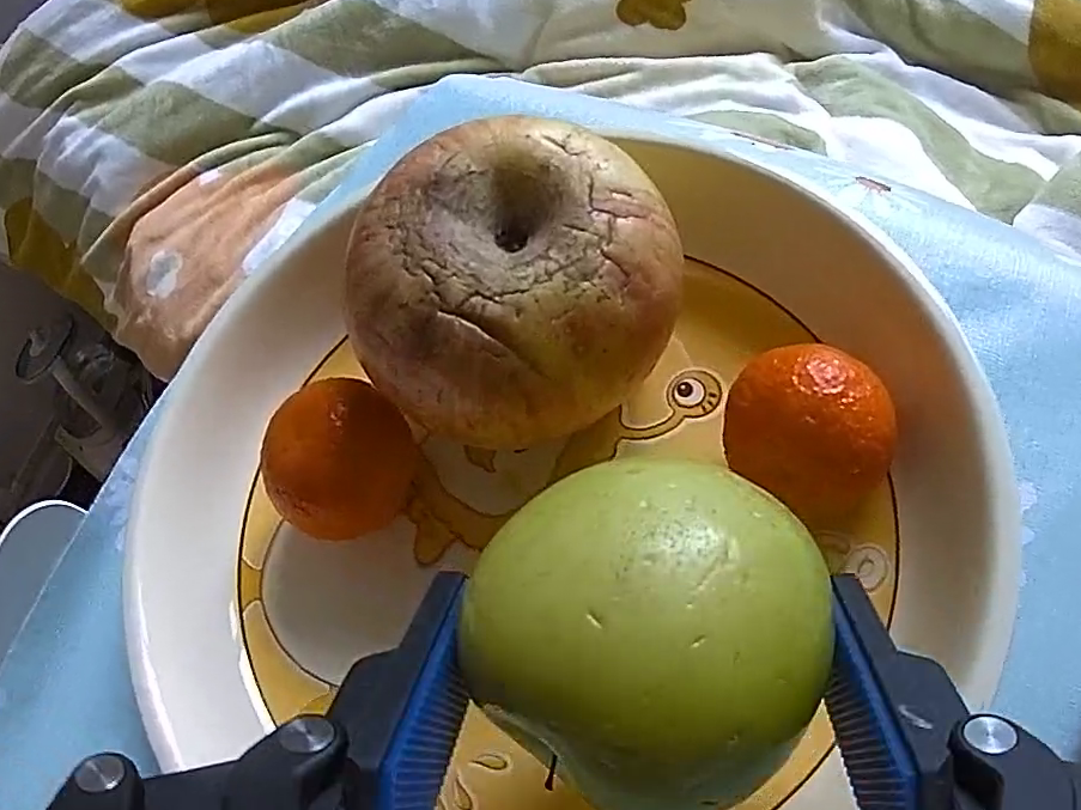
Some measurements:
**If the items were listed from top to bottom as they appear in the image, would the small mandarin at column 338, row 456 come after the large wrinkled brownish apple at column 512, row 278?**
yes

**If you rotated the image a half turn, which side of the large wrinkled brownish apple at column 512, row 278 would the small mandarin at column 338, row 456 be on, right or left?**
right

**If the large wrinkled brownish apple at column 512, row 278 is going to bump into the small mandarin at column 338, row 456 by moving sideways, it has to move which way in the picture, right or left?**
left

